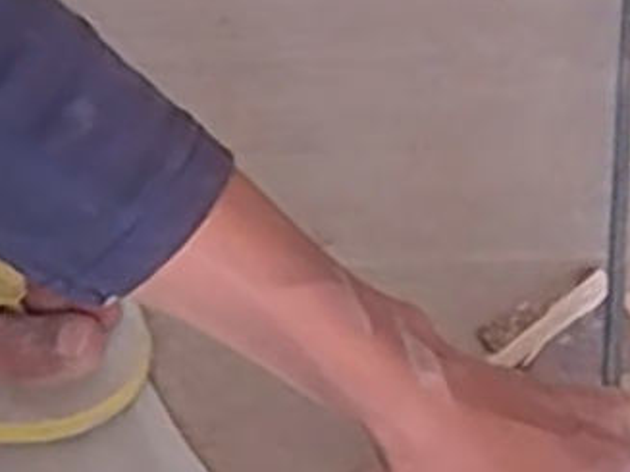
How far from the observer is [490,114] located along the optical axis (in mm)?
573

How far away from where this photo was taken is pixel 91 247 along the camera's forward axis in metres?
0.361

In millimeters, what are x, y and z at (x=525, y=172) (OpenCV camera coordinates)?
(90, -27, 556)

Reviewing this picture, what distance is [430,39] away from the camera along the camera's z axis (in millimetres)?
596

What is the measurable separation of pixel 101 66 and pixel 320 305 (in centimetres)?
9.2

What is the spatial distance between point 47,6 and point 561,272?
10.17 inches

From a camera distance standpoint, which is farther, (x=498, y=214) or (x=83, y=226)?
(x=498, y=214)

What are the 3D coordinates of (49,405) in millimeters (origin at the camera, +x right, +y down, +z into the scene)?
(-99, 63, 485)

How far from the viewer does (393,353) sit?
38.9 centimetres

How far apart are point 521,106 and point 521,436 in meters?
0.209

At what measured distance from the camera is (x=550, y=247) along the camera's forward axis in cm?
53.7

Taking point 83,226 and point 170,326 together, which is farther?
point 170,326

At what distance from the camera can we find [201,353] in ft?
1.661

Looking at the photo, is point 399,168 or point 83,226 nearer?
point 83,226

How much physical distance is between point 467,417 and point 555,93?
220mm

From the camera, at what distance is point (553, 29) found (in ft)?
1.942

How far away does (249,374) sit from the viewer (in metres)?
0.502

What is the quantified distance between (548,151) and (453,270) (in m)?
0.071

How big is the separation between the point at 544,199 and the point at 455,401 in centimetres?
17.5

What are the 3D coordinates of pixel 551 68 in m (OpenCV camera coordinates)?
(0.105, -0.074, 0.581)

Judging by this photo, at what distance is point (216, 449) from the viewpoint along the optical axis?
0.495 m
